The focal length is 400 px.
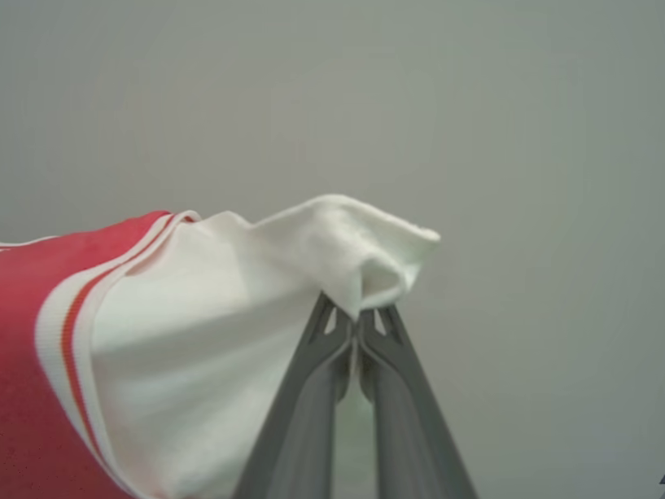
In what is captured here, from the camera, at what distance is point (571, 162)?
0.30m

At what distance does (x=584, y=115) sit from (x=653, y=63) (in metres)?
0.06

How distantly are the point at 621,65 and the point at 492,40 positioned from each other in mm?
96

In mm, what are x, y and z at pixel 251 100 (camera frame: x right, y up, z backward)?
(-62, 114, -305)

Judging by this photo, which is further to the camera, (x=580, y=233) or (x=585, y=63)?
(x=580, y=233)

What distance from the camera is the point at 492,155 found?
30.7 centimetres

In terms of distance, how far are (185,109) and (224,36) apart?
0.203ft

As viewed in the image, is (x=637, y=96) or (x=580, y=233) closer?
(x=637, y=96)

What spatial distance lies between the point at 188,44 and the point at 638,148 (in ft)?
1.15

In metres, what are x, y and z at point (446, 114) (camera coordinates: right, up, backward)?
(0.086, 0.102, -0.298)

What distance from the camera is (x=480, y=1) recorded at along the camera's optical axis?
270 millimetres

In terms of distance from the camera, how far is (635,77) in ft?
0.92

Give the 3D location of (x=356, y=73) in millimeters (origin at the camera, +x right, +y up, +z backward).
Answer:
(17, 130, -292)

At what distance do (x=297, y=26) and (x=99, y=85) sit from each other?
0.528ft

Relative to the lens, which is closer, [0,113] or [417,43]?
[417,43]

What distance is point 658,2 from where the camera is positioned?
26.1 centimetres

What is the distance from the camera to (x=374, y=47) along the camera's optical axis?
0.28 metres

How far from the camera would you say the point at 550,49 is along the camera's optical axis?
0.908 feet

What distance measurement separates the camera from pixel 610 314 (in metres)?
0.35

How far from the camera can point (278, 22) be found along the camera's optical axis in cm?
28.4

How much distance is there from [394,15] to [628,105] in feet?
0.61
